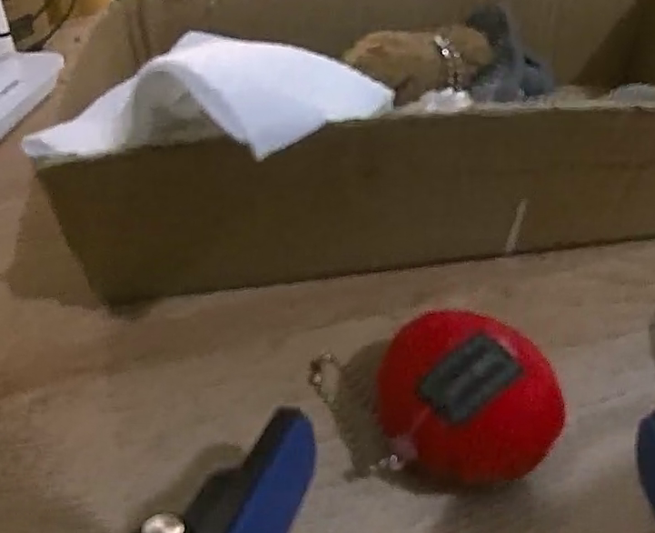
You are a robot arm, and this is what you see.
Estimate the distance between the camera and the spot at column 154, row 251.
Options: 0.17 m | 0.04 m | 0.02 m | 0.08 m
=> 0.17 m
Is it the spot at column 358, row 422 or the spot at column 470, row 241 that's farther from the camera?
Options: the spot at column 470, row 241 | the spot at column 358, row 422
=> the spot at column 470, row 241
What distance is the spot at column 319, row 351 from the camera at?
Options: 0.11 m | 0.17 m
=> 0.17 m
